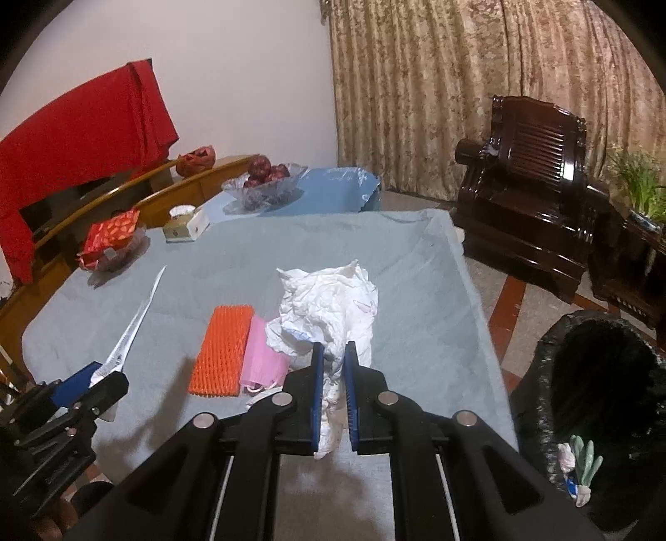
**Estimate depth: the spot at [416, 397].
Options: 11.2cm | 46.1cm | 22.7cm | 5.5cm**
22.7cm

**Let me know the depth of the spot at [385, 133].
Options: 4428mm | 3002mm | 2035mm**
2035mm

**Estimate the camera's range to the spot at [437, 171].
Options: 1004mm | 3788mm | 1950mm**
1950mm

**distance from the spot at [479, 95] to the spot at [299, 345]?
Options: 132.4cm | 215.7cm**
215.7cm

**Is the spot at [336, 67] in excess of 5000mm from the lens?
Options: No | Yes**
No

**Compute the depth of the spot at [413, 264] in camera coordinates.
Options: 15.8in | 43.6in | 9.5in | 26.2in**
15.8in

